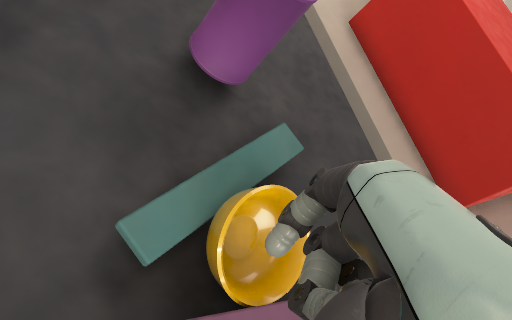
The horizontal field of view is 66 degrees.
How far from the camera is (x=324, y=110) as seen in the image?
45.0 centimetres

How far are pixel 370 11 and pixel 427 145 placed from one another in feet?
0.995

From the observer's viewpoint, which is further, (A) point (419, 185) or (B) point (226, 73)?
(B) point (226, 73)

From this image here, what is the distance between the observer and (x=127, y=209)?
257 millimetres

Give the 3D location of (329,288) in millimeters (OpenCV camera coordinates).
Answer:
(30, 53, 164)

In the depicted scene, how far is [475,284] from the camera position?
75 mm

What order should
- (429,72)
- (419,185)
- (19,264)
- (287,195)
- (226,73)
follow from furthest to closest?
(429,72)
(226,73)
(287,195)
(19,264)
(419,185)

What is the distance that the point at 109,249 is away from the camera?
0.238 meters

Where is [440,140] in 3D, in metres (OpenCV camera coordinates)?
(0.339, -0.036, 0.727)

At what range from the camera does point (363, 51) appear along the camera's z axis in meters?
0.838

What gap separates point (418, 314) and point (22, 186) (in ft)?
0.733

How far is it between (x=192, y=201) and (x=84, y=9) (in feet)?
0.614

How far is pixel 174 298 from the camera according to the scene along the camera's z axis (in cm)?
24.7

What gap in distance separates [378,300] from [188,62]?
1.002ft

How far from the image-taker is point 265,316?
0.245m

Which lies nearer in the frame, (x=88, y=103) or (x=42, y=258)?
(x=42, y=258)

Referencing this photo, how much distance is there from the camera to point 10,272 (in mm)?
204

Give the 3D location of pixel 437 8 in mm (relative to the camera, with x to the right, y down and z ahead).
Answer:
(329, -275, 719)

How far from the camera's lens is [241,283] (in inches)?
10.64

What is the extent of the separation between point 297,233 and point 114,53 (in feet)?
0.700

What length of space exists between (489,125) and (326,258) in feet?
2.030

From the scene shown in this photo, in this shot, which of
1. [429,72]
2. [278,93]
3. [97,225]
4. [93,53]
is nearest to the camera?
[97,225]

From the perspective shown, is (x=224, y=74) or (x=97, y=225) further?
(x=224, y=74)
